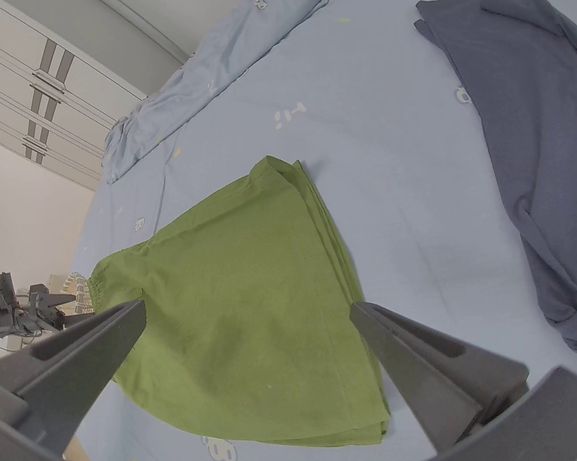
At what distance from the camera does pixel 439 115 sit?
0.18 metres

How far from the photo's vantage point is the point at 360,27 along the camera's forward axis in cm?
26.3

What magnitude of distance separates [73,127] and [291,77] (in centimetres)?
168.0

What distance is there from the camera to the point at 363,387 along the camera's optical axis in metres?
0.14

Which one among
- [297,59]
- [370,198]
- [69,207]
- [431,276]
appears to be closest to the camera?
[431,276]

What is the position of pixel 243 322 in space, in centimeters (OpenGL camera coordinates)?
(-4.1, -9.1, -21.1)

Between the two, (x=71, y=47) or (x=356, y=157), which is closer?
(x=356, y=157)

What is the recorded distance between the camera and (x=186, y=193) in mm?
365

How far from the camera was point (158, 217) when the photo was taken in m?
0.40

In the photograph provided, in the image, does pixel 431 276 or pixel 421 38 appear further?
pixel 421 38

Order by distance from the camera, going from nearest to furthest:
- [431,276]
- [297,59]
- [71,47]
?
[431,276] < [297,59] < [71,47]

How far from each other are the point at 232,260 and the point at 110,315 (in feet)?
0.61

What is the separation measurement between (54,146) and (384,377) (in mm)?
2255

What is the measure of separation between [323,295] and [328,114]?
202 millimetres

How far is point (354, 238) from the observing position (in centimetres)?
19.4

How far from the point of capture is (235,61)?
1.319 feet

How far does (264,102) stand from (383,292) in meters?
0.32

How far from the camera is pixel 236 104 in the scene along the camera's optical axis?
0.38m

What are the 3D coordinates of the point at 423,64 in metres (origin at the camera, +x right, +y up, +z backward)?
(0.160, 0.174, -0.195)

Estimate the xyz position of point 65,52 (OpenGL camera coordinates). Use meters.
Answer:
(-1.069, 0.859, -0.525)

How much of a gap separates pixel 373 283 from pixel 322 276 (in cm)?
4.2

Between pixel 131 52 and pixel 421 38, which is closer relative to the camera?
pixel 421 38

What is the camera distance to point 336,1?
1.057 feet
